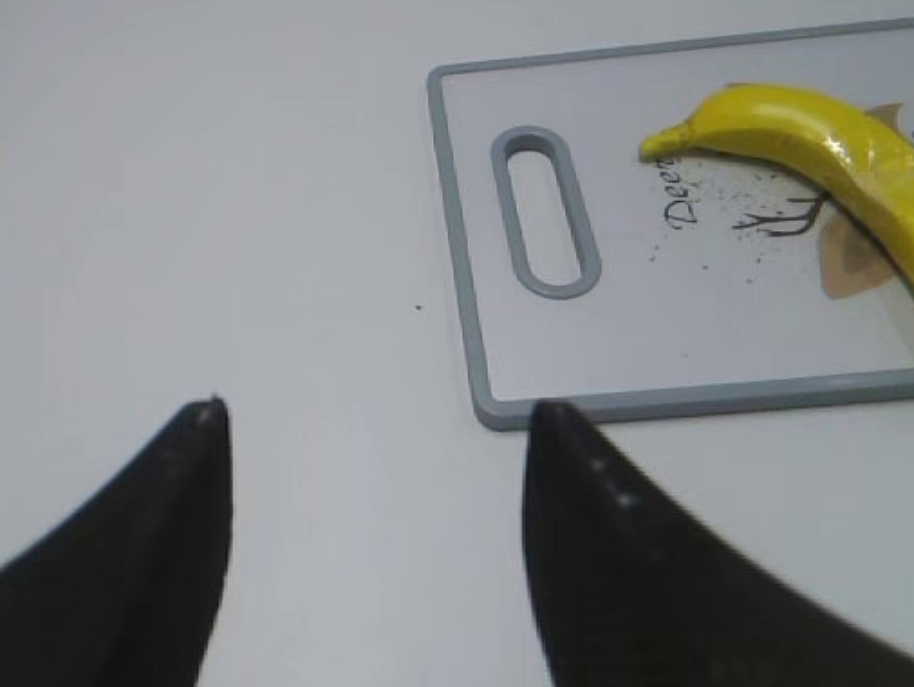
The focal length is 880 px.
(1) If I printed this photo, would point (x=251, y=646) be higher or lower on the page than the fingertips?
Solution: lower
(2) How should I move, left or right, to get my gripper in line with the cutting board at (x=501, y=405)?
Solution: right
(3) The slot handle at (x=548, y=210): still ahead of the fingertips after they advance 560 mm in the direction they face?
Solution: no
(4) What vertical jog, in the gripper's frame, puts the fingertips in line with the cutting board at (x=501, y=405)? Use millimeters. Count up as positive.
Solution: -125
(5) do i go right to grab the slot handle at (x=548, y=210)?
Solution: yes
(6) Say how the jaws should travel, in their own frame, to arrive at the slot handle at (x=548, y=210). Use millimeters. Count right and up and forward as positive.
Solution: 89, -70, 314
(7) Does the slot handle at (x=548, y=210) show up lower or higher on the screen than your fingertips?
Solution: higher
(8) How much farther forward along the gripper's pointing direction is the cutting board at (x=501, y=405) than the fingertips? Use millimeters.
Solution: 222
